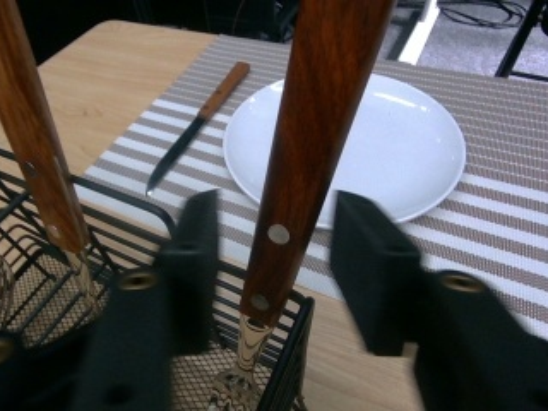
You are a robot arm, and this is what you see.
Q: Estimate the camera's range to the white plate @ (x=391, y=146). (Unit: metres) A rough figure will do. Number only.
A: 0.34
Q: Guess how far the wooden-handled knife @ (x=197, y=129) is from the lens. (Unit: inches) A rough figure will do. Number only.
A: 15
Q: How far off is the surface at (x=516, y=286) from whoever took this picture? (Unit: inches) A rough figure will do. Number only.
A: 10
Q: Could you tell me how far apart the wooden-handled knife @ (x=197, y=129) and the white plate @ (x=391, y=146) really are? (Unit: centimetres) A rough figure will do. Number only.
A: 18
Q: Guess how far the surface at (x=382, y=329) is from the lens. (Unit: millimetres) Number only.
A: 78
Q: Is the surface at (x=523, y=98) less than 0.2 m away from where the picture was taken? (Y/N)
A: N.
